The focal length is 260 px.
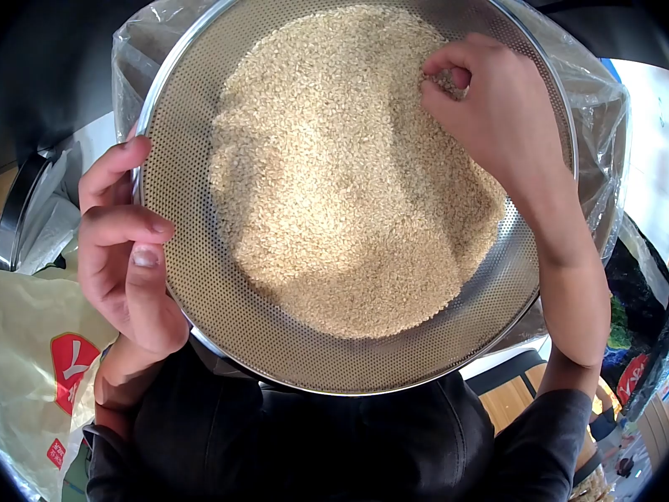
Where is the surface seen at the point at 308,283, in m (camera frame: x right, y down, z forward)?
(-0.026, 0.033, 0.255)

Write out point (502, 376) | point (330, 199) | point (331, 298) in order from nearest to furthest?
point (330, 199) → point (331, 298) → point (502, 376)

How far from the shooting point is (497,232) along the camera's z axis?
26.3 cm

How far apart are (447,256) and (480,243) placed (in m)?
0.049

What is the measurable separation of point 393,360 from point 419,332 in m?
0.047

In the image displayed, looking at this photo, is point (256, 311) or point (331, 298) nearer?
point (256, 311)

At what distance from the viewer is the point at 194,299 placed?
17.7 cm

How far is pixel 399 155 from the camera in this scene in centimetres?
22.3

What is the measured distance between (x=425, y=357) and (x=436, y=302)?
67mm

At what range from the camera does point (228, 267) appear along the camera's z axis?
22.5cm

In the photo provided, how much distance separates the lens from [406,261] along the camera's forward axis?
263mm

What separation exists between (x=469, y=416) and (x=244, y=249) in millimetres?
277

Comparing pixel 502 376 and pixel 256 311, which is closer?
pixel 256 311

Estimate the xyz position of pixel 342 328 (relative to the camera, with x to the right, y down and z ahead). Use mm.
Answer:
(9, 85, 271)

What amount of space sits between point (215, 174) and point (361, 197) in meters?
0.133

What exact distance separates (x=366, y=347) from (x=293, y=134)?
230 millimetres

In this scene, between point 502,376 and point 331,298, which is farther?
point 502,376

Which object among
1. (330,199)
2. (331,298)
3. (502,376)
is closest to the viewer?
(330,199)

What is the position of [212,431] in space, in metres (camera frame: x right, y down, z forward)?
(-0.117, 0.174, 0.181)

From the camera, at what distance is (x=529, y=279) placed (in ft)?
0.732

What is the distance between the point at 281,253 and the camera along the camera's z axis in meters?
0.238

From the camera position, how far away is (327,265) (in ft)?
0.851

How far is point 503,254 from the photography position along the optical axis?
25.8cm
